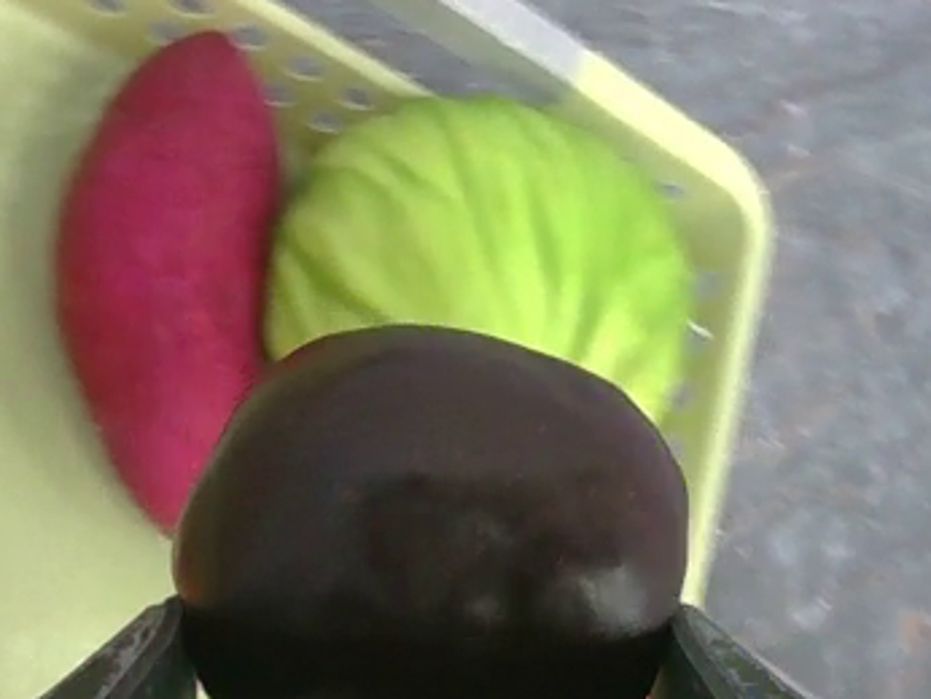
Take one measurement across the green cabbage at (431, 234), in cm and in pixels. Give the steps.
Real size ≈ 8.8 cm
Endpoints: (287, 212), (691, 276)
Apparent size = sqrt((691 - 287)^2 + (276 - 212)^2) = 409 px
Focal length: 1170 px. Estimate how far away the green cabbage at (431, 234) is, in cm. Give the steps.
Distance from the camera = focal length * real size / apparent size = 1170 * 8.8 / 409 = 25.2 cm
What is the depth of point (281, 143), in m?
0.263
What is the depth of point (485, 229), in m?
0.230
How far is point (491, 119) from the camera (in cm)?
24.0
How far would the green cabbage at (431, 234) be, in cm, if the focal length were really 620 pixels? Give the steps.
Distance from the camera = focal length * real size / apparent size = 620 * 8.8 / 409 = 13.3 cm
